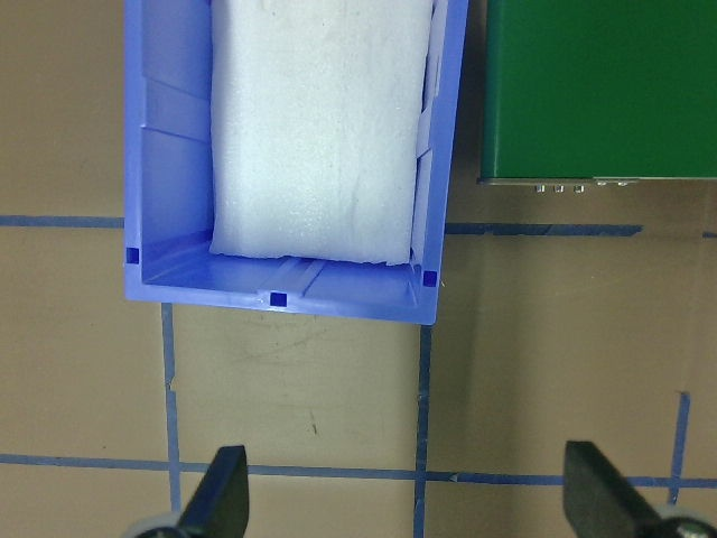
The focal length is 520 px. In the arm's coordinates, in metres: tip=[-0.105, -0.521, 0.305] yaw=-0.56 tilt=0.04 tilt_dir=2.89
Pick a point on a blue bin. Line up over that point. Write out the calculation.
Blue bin: pixel (170, 266)
Spot straight below the gripper: (392, 327)
Offset right in the picture ≈ -0.155 m
Offset up in the picture ≈ 0.038 m
Picture right, in the arm's axes = (cos(yaw), sin(yaw)) = (cos(-0.56), sin(-0.56)) = (0.847, -0.531)
Picture up, in the arm's axes = (-sin(yaw), cos(yaw)) = (0.531, 0.847)
Move = offset right · picture right + offset up · picture up = -0.155 · (0.847, -0.531) + 0.038 · (0.531, 0.847) = (-0.111, 0.114) m
Target = tip + move = (-0.105, -0.521) + (-0.111, 0.114) = (-0.216, -0.407) m
Length of the move = √((-0.111)² + 0.114²) = 0.159 m
Lined up before moving (within 0.02 m)? 0.159 ≥ 0.02, so no
